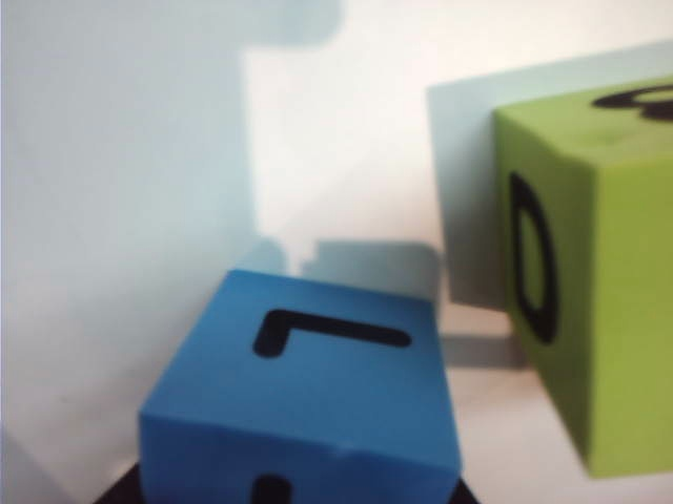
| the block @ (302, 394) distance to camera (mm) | 75 |
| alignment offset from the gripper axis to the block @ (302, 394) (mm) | 3 right, 23 up |
